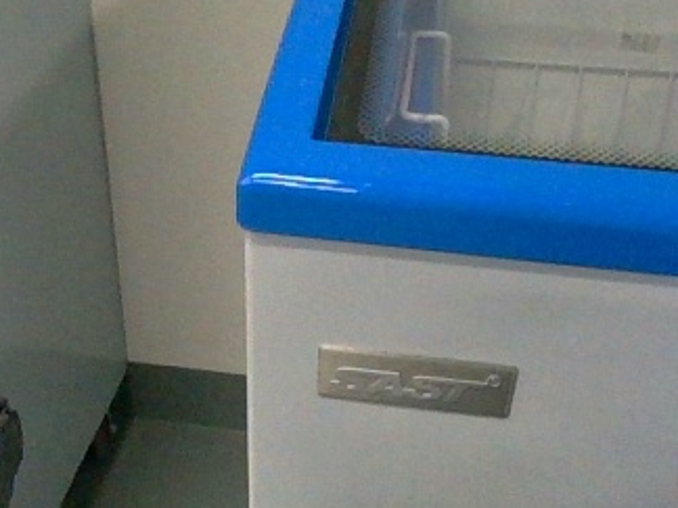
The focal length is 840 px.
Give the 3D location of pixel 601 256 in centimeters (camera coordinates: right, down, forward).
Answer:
(8.4, 0.1, 27.6)

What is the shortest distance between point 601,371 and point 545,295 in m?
0.039

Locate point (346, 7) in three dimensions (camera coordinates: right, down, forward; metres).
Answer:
(0.003, -0.111, 0.377)

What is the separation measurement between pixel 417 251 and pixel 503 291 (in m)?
0.033

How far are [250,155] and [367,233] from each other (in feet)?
0.159

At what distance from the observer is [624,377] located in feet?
1.000

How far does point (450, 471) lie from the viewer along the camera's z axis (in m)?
0.339

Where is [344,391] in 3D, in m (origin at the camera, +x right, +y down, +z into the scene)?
(0.002, 0.053, 0.322)

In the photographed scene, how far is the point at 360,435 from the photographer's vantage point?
0.333 metres

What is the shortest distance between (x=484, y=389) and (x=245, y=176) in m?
0.120

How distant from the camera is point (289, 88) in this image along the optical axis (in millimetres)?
316

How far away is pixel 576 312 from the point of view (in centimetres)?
29.2

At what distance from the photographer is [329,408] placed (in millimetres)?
328

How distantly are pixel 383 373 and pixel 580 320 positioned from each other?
73mm

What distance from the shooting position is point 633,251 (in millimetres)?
274

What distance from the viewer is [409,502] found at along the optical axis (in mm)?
350

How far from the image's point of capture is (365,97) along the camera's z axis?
1.133ft

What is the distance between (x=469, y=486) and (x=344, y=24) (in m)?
0.202
